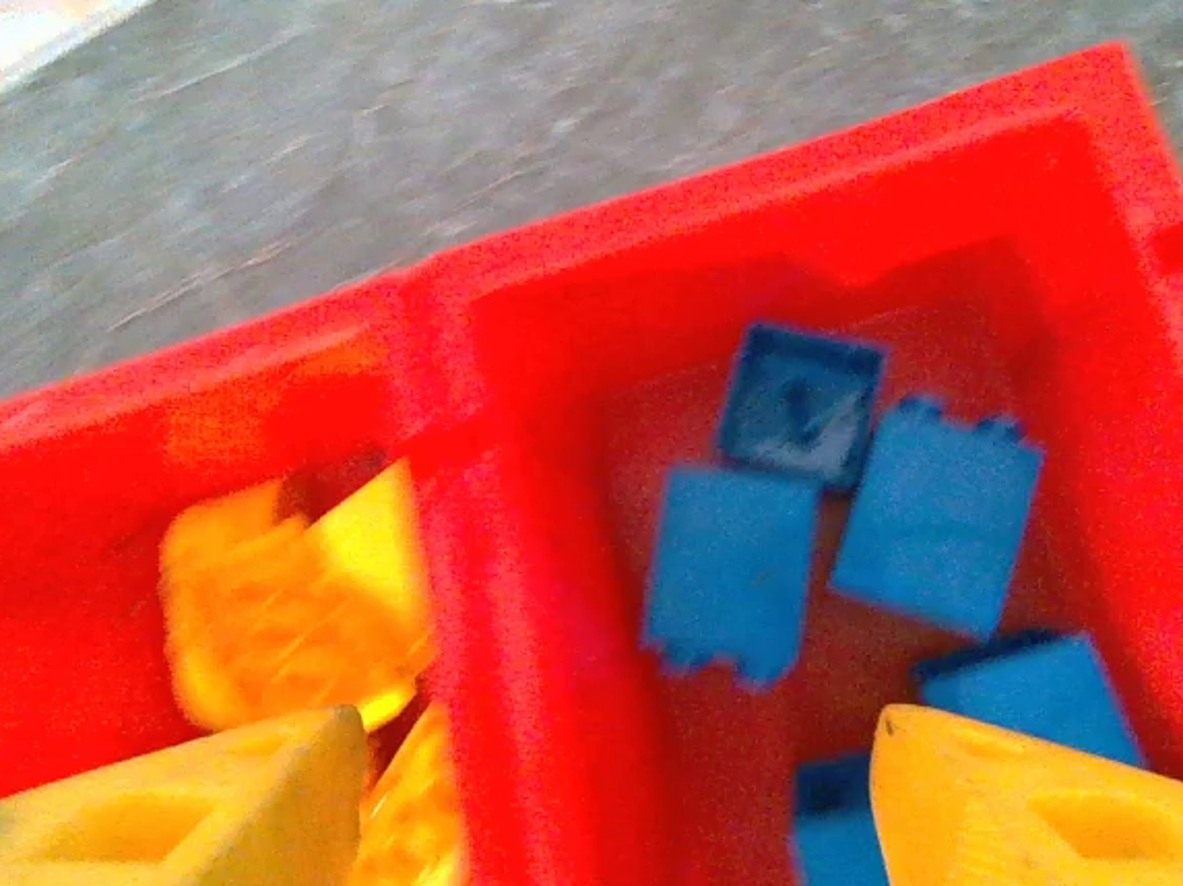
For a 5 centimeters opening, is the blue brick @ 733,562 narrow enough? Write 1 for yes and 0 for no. 1
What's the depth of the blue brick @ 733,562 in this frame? ~7 inches.
